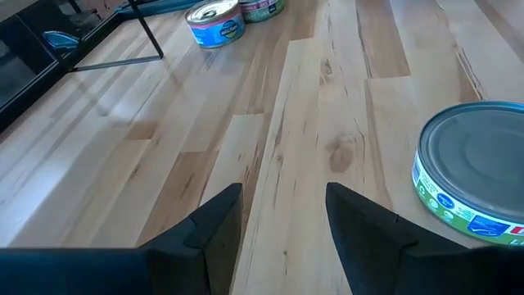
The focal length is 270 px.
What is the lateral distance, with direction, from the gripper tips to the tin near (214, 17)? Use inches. 3.2 left
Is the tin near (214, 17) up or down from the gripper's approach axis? up
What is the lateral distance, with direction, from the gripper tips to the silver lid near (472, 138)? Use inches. 4.6 right
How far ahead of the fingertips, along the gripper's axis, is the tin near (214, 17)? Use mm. 310
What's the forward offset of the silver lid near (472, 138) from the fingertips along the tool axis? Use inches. 2.2
